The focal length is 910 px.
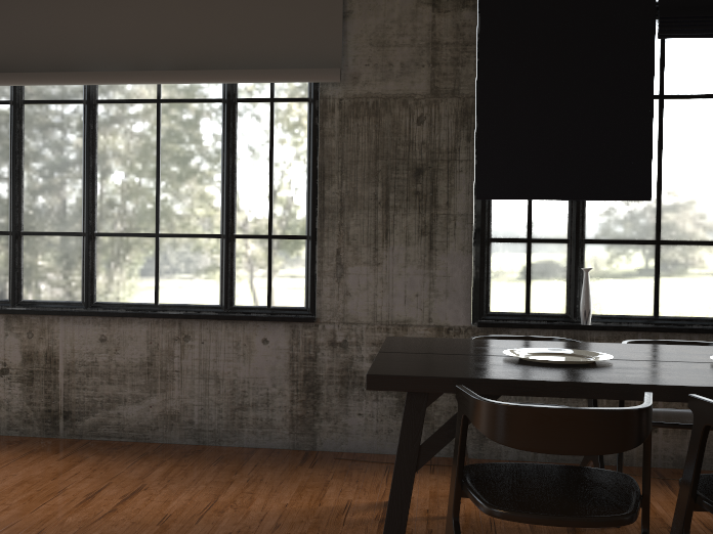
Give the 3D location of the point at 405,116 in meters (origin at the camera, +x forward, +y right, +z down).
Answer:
(6.66, 0.35, -1.10)

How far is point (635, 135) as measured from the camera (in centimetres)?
654

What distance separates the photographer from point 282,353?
6786 mm

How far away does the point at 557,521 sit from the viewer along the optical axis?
11.0 feet

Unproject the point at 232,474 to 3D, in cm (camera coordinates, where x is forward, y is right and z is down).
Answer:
(604, -83, 139)

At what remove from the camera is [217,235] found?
6902mm

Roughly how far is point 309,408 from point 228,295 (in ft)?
3.47

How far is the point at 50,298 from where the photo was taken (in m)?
7.04

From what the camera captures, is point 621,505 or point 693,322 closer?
point 621,505

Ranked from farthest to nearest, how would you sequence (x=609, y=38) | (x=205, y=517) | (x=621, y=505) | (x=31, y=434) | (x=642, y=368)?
(x=31, y=434) > (x=609, y=38) > (x=205, y=517) > (x=642, y=368) > (x=621, y=505)

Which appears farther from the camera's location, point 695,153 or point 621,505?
point 695,153

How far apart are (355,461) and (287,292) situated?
137cm

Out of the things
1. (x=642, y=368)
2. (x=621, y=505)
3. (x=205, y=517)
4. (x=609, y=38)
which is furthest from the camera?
(x=609, y=38)

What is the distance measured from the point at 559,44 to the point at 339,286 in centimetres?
235

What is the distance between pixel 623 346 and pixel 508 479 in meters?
1.72

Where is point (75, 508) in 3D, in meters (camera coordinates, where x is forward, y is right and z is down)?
(5.15, -1.62, 1.40)

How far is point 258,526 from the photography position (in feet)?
16.2

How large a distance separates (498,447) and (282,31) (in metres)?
3.44

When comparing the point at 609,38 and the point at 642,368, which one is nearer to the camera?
the point at 642,368

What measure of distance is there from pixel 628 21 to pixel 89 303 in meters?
4.50

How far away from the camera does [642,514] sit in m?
3.69

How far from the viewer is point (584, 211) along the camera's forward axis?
6661 millimetres

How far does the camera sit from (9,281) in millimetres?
7056
